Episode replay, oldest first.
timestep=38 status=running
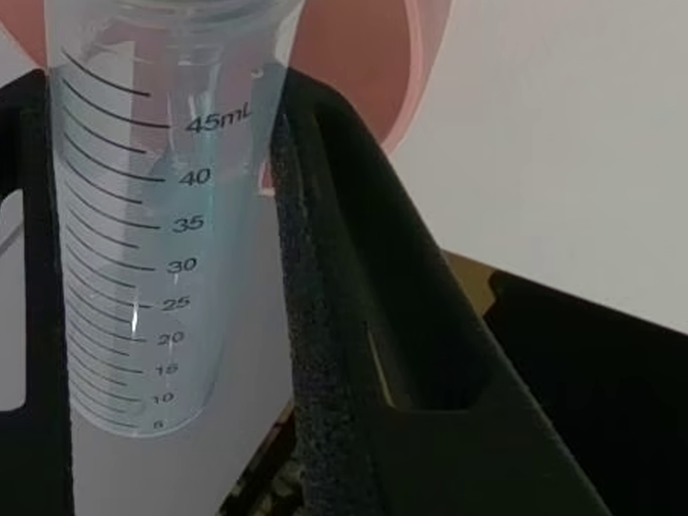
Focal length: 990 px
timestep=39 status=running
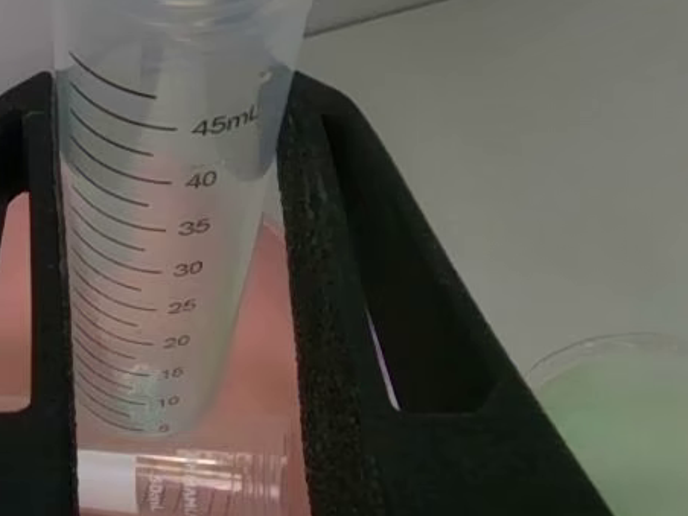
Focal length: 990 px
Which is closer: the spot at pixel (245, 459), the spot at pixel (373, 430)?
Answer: The spot at pixel (373, 430).
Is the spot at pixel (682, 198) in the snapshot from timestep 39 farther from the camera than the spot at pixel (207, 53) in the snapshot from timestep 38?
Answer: Yes.
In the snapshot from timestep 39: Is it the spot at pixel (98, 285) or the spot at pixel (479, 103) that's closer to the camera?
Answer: The spot at pixel (98, 285).
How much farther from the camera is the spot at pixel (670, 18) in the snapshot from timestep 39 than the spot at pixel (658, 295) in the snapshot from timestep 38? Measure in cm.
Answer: 6.1 cm.
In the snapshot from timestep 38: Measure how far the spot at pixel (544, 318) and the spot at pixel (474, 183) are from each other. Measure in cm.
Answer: About 60.5 cm.
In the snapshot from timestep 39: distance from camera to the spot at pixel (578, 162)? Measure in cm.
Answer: About 38.9 cm.
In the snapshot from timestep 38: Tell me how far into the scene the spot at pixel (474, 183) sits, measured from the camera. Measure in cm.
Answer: About 36.8 cm.
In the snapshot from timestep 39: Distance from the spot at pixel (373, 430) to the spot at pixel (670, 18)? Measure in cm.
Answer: About 38.6 cm.
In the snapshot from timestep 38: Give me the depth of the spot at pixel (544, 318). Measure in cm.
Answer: About 95.5 cm.
